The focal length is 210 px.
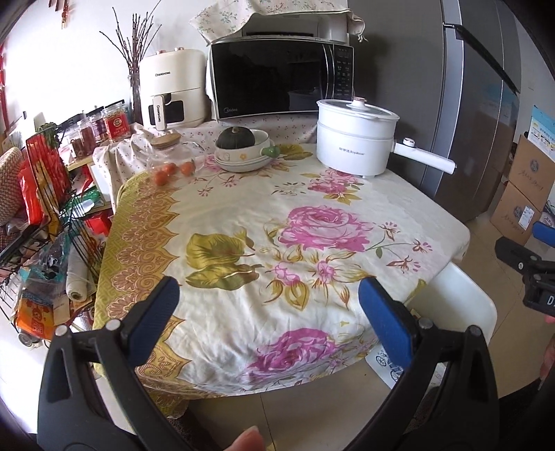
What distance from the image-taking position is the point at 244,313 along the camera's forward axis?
259mm

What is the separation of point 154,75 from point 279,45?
15.60 inches

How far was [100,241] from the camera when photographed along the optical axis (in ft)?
1.43

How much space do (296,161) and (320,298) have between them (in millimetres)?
427

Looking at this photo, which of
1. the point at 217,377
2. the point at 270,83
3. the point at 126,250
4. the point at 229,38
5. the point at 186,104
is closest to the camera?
the point at 217,377

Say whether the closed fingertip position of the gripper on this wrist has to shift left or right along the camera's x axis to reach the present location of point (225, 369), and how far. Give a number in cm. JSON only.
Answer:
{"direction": "left", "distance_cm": 5.3}

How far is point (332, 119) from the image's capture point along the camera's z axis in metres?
0.47

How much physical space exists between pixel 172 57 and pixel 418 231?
0.81 m

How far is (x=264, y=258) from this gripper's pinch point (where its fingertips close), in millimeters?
205

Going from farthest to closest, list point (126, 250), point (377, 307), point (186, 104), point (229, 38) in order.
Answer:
point (186, 104) > point (229, 38) > point (126, 250) > point (377, 307)

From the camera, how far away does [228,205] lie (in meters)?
0.45

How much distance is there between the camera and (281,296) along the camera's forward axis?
0.28 metres

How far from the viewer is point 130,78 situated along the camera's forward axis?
1.882ft

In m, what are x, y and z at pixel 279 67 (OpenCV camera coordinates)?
(0.032, -0.436, 0.506)

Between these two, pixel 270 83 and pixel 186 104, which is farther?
pixel 186 104

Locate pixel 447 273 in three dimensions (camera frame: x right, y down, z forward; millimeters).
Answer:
(406, 124, 343)

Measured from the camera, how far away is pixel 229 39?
0.42 meters

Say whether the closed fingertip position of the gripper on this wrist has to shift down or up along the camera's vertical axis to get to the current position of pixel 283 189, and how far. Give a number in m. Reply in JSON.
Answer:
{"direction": "up", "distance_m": 0.100}

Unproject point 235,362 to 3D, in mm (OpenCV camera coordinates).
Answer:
(-40, 177, 217)

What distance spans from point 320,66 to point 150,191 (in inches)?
24.22

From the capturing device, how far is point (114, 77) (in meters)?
0.57

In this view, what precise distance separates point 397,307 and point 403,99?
2.511ft

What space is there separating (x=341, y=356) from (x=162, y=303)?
0.34 m

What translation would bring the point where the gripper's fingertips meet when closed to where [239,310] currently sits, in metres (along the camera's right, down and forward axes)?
(-0.037, 0.087, 0.131)

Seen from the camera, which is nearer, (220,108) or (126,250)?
(126,250)

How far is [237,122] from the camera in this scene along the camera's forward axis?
0.63m

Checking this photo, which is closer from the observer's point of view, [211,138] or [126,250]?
[126,250]
